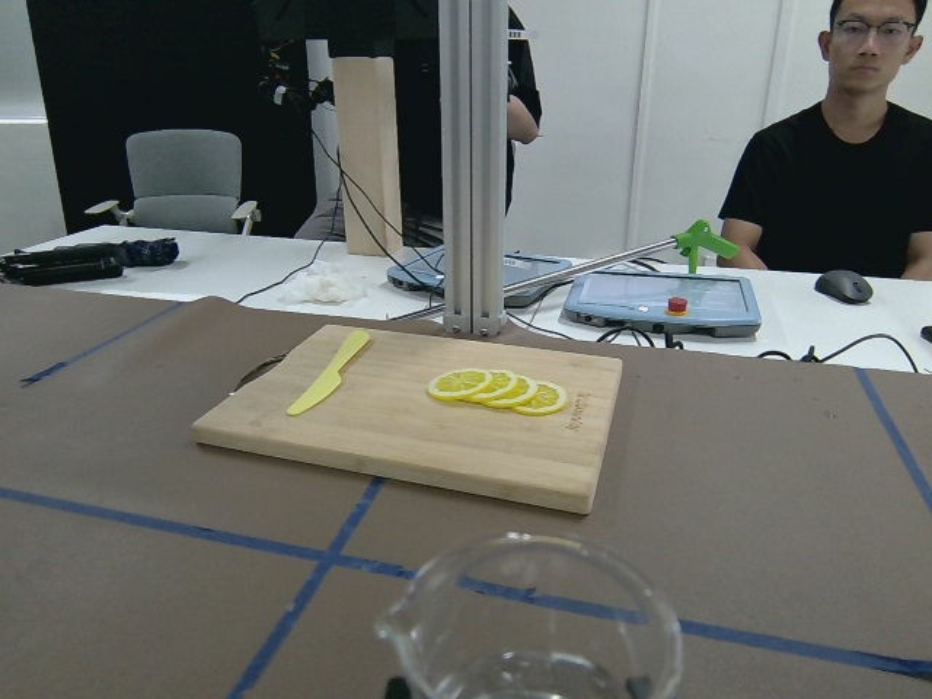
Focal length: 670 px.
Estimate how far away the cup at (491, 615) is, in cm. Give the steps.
Physical span ≈ 16.7 cm
Edges: (383, 615), (674, 615)
Span in the image = 674 - 383 = 291 px
Distance from the camera = focal length × physical span / span in the image = 670 × 16.7 / 291 = 38.5 cm
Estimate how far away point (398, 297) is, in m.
1.20
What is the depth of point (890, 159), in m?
1.49
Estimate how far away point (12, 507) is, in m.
0.48
